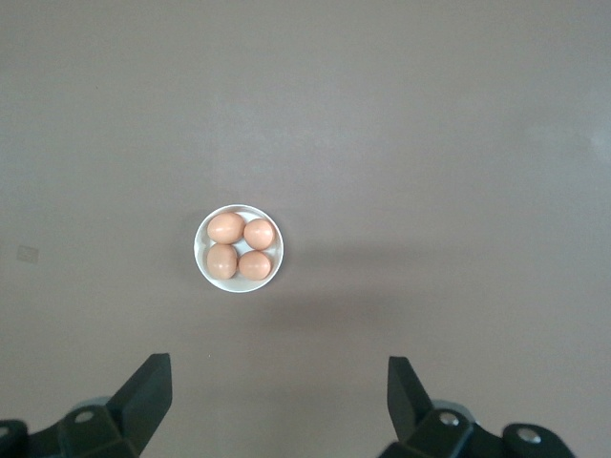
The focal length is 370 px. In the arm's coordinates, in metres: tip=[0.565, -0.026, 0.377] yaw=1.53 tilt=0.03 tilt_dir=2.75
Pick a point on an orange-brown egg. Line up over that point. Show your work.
Orange-brown egg: at (221, 260)
Where the gripper would land: (295, 249)
Offset right in the picture ≈ -0.098 m
Offset up in the picture ≈ -0.006 m
Picture right, in the arm's axes = (cos(yaw), sin(yaw)) = (cos(1.53), sin(1.53)) = (0.041, 0.999)
Picture up, in the arm's axes = (-sin(yaw), cos(yaw)) = (-0.999, 0.041)
Move = offset right × picture right + offset up × picture up = -0.098 × (0.041, 0.999) + (-0.006) × (-0.999, 0.041) = (0.002, -0.098) m
Goal = tip + move = (0.565, -0.026) + (0.002, -0.098) = (0.567, -0.124) m
Length of the move = √(0.002² + (-0.098)²) = 0.098 m
Lined up before moving (within 0.02 m)? 0.098 ≥ 0.02, so no
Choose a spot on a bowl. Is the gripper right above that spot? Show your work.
Bowl: at (239, 283)
Where the gripper would land: (295, 249)
Offset right in the picture ≈ -0.077 m
Offset up in the picture ≈ -0.041 m
Picture right, in the arm's axes = (cos(yaw), sin(yaw)) = (cos(1.53), sin(1.53)) = (0.041, 0.999)
Picture up, in the arm's axes = (-sin(yaw), cos(yaw)) = (-0.999, 0.041)
Move = offset right × picture right + offset up × picture up = -0.077 × (0.041, 0.999) + (-0.041) × (-0.999, 0.041) = (0.038, -0.079) m
Goal = tip + move = (0.565, -0.026) + (0.038, -0.079) = (0.603, -0.105) m
Length of the move = √(0.038² + (-0.079)²) = 0.088 m
Lined up (within 0.02 m)? 0.088 ≥ 0.02, so no
